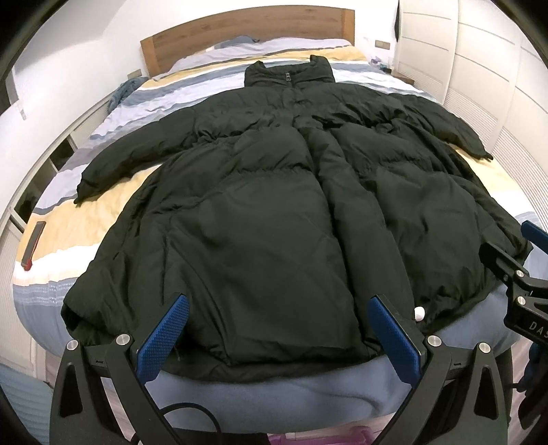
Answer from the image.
In camera coordinates, the spot at [347, 105] has a depth of 13 in.
distance from the spot at [103, 166] to the coat near [274, 212] is roughly 17 in
In the depth comparison of the spot at [416, 138] and the coat near [274, 212], the closer one is the coat near [274, 212].
The depth at the spot at [103, 166] is 13 in.
The depth at the spot at [376, 366] is 6 in.
